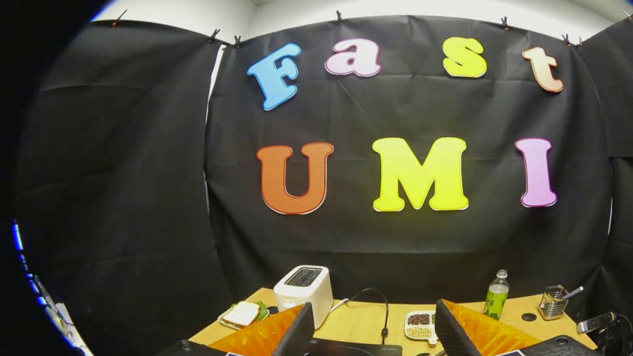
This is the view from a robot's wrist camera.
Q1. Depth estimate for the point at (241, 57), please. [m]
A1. 1.015 m

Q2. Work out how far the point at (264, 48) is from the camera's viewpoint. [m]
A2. 0.971 m

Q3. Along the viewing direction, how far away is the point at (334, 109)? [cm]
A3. 84.1 cm

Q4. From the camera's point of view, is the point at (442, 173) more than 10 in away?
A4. Yes

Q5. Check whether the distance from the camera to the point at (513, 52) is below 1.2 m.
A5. Yes

